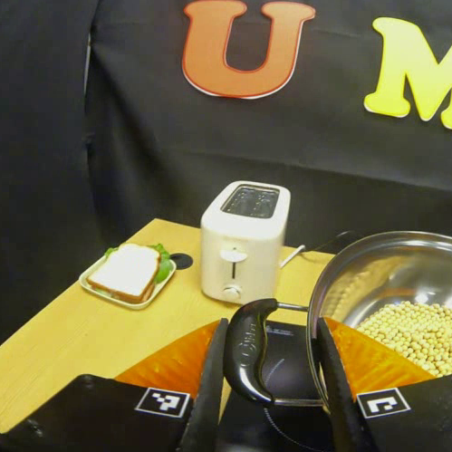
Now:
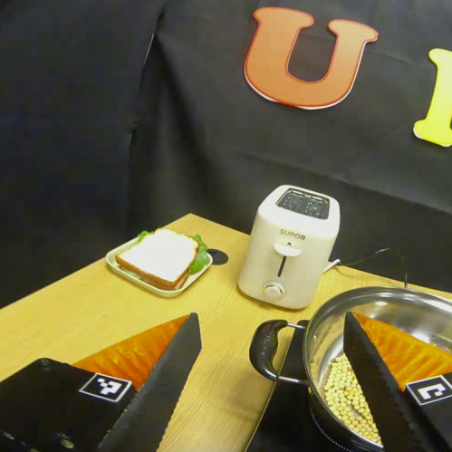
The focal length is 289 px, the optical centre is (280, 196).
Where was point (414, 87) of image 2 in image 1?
[360, 60]
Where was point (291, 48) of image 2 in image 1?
[226, 39]
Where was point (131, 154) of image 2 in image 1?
[91, 169]
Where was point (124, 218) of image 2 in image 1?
[97, 233]
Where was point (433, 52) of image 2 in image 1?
[377, 22]
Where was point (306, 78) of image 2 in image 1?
[246, 67]
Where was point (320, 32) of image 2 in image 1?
[254, 17]
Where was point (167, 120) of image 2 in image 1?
[117, 130]
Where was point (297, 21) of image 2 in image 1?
[230, 10]
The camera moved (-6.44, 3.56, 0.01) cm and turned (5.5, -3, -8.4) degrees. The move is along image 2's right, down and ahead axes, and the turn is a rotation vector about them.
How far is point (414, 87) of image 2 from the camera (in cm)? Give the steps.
Match in image 1: (360, 60)
Lens distortion: too large to triangulate
Depth by eye ≈ 60.8 cm
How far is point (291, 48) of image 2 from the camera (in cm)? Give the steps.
Match in image 1: (226, 39)
Lens distortion: too large to triangulate
Depth by eye ≈ 61.7 cm
